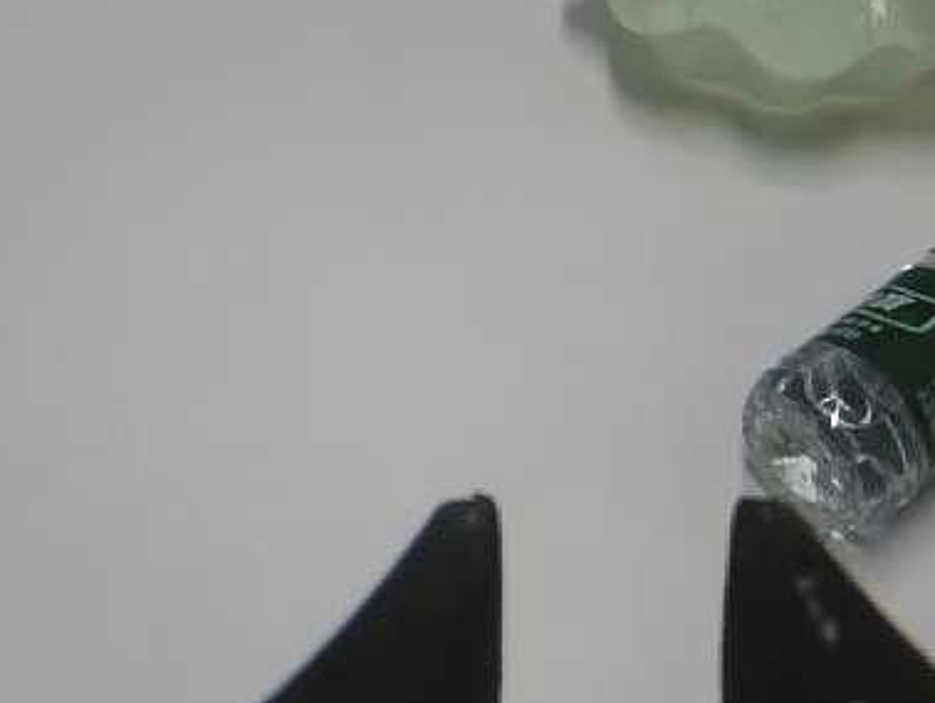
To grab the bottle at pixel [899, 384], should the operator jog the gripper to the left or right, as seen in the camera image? Right
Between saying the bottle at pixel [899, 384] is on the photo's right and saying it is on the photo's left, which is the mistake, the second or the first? The second
